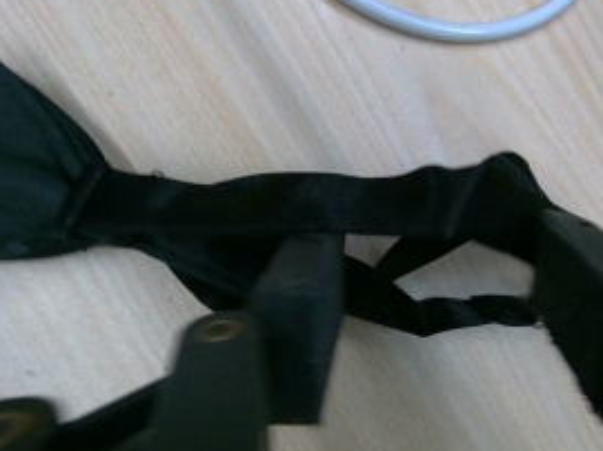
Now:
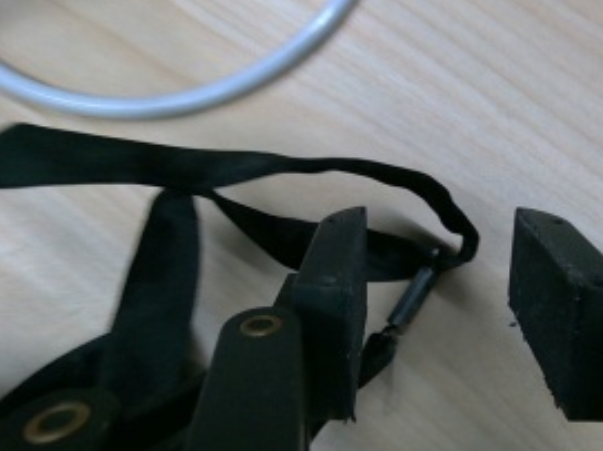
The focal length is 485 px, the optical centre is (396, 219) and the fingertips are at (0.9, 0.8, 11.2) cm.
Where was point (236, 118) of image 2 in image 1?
[446, 63]
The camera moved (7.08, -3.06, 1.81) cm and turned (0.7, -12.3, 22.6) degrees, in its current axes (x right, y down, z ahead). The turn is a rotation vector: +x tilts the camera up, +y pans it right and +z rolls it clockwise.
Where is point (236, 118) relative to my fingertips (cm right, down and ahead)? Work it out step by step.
Same point in image 1: (446, 63)
Lens distortion: small
Corrected for the turn = (446, 63) rotated by (-0.7, 12.3, -22.6) degrees = (486, 36)
Shift in x = 486 - 236 = 250 px
Pixels from centre = 486 - 396 = 90 px
Depth = (focal length × move right - pixels from centre × move ahead) / shift = (485 × 7.08 - 90 × 1.81) / 250 = (3433.8 - 162.9) / 250 = 3270.9 / 250 = 13.1 cm
Right of the camera = (x - centre x) × depth / focal length = (236 - 396) × 13.1 / 485 = -4.3 cm
Down from the camera = (y - centre y) × depth / focal length = (118 - 219) × 13.1 / 485 = -2.7 cm
Offset = (right, down, depth) - fingertips = (-4.3, -2.7, 13.1) - (0.9, 0.8, 11.2) = (-5.2, -3.5, 1.9) cm
Would closing now pinch that exact spot? no
